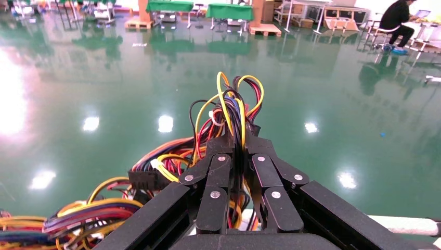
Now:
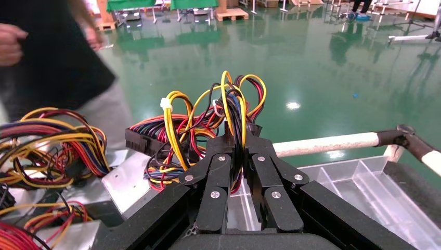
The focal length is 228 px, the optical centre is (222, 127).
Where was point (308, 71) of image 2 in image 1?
[334, 99]
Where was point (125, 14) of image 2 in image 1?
[162, 15]
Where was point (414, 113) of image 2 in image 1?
out of view
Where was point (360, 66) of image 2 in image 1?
[389, 101]
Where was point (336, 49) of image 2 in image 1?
[365, 79]
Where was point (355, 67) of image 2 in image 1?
[384, 102]
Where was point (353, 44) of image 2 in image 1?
[385, 77]
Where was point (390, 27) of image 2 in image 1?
[428, 66]
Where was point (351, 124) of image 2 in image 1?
[373, 163]
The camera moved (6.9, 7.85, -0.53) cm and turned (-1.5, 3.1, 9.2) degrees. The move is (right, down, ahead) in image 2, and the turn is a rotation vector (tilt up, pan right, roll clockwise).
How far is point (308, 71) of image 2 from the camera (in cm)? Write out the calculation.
Same point in image 1: (334, 99)
Lens distortion: small
With the camera's turn undone = (334, 99) rotated by (1.5, -3.1, -9.2) degrees = (313, 77)
Disparity in y = 77 - 71 = 6 px, too small to triangulate
Estimated depth ~ 309.7 cm
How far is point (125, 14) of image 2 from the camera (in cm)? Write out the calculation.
Same point in image 1: (162, 15)
Lens distortion: small
With the camera's turn undone = (162, 15) rotated by (1.5, -3.1, -9.2) degrees = (129, 18)
Disparity in x = 129 - 125 = 4 px, too small to triangulate
Estimated depth ~ 595.1 cm
